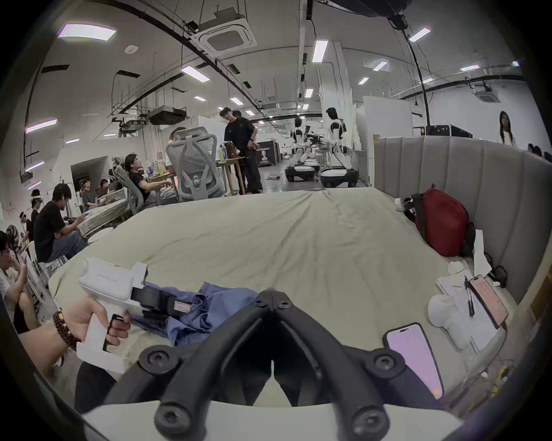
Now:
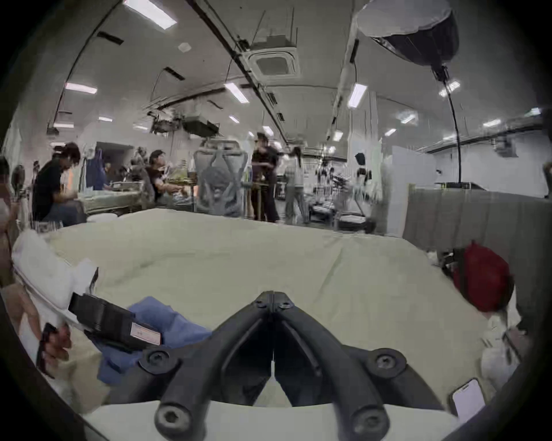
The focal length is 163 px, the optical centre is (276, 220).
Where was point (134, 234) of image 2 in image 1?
[134, 239]
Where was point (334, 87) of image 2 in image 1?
[296, 46]
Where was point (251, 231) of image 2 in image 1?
[232, 207]
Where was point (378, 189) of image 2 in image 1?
[356, 139]
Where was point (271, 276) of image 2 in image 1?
[243, 242]
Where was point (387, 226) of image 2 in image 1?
[368, 174]
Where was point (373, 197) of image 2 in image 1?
[351, 148]
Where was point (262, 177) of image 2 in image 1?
[237, 151]
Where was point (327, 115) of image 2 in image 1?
[294, 74]
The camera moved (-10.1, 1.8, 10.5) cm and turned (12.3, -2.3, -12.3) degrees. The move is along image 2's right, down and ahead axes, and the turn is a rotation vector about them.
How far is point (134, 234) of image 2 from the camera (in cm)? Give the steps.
Match in image 1: (134, 239)
Lens distortion: too large to triangulate
Depth by eye: about 54.9 cm
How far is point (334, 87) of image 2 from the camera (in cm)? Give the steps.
Match in image 1: (296, 46)
Lens distortion: too large to triangulate
Depth by eye: about 429.0 cm
